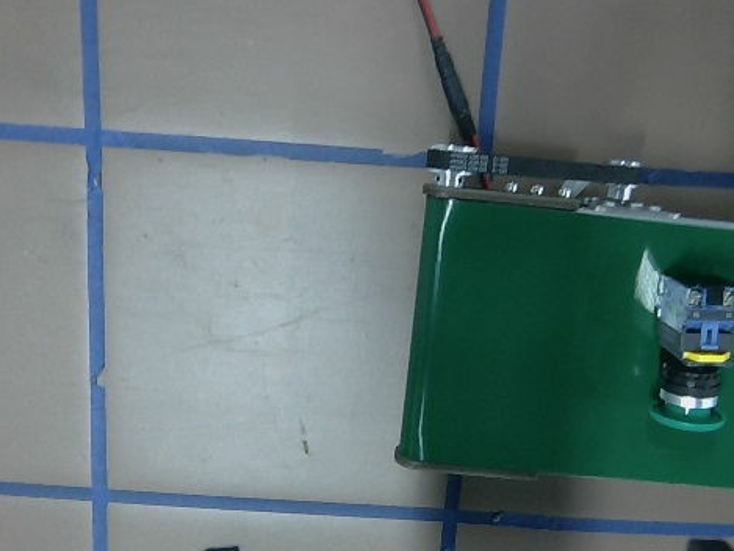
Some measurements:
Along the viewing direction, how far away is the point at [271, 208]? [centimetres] 46 centimetres
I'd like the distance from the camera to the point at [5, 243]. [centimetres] 47 centimetres
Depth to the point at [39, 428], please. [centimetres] 49 centimetres
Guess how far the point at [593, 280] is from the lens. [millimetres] 386 millimetres
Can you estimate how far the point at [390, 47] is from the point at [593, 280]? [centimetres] 18 centimetres
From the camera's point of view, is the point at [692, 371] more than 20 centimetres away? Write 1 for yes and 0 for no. 1
